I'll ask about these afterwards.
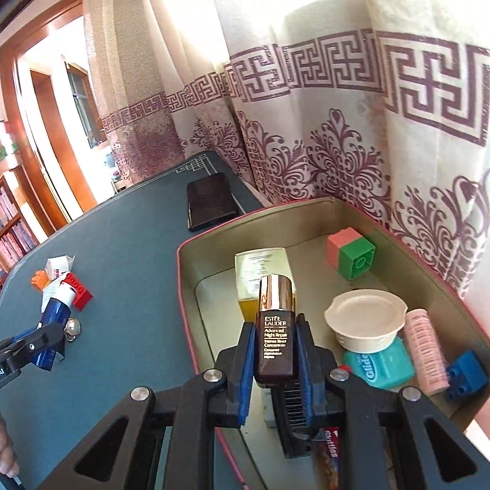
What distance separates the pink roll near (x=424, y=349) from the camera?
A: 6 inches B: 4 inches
A
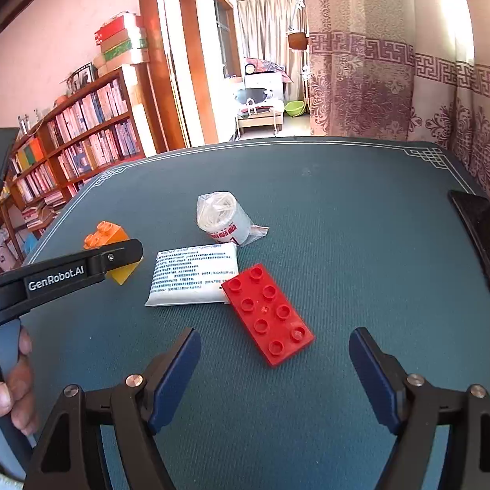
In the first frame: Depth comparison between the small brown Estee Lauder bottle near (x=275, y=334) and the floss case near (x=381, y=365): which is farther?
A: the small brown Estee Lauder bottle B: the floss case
B
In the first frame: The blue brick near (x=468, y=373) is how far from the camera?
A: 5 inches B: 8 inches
A
